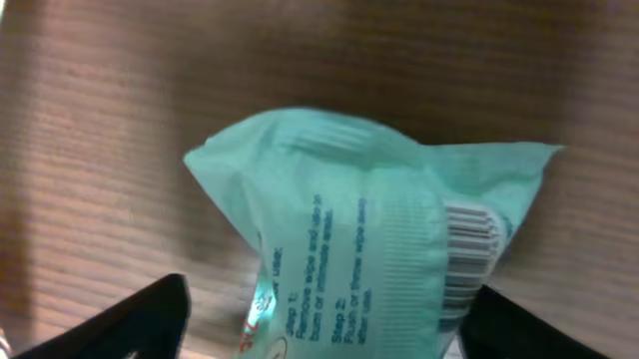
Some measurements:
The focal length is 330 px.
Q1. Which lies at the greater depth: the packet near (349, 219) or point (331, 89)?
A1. point (331, 89)

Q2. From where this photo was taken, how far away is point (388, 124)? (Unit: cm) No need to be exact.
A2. 9 centimetres

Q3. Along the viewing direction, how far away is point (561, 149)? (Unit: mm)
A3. 87 millimetres

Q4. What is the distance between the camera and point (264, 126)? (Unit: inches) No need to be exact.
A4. 3 inches

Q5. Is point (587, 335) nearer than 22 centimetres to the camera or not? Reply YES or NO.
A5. YES

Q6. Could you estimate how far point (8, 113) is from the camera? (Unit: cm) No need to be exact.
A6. 10 centimetres

